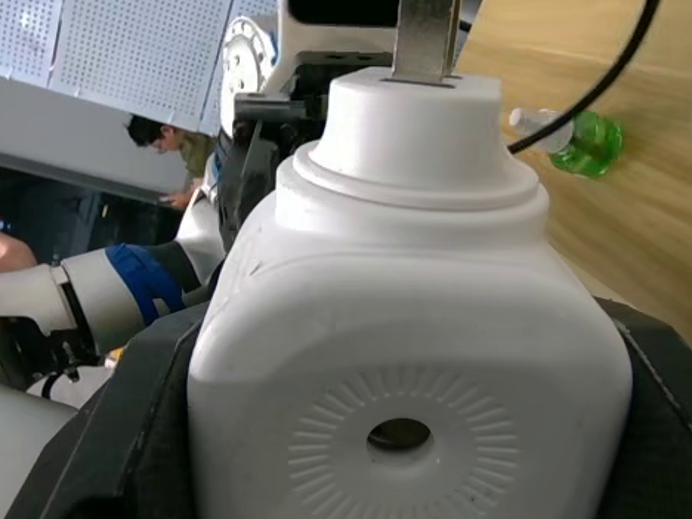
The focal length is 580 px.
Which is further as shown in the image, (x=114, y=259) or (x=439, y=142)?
(x=114, y=259)

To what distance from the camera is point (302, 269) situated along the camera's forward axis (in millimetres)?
66

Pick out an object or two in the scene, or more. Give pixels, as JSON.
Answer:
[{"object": "person", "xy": [166, 136]}]

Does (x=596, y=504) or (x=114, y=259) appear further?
(x=114, y=259)

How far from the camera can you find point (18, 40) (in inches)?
49.66

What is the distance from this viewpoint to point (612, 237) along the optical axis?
399 mm

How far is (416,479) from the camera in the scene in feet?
0.26

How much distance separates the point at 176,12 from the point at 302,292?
1.45 meters

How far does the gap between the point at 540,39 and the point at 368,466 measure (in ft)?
1.81

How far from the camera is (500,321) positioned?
0.218ft

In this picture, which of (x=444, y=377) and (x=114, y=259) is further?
(x=114, y=259)

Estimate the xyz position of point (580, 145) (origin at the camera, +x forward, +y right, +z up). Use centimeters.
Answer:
(39.9, 16.3, 7.9)

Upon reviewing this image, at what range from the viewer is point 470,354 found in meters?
0.07

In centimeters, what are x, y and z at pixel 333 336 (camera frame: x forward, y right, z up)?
(6.6, -0.1, -0.9)

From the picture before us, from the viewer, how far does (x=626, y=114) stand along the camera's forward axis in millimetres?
409

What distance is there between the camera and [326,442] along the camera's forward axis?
0.07m

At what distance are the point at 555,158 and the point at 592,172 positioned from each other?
0.095ft
